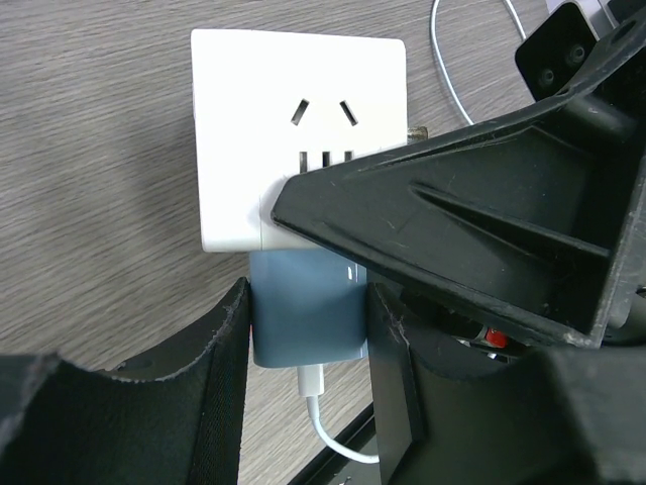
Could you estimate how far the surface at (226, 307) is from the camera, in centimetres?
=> approx. 11.7 centimetres
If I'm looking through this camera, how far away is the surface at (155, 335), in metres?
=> approx. 0.189 metres
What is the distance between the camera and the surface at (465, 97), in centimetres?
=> approx. 33.1 centimetres
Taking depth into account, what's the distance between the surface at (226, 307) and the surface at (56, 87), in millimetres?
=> approx. 135 millimetres
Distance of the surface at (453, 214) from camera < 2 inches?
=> nope
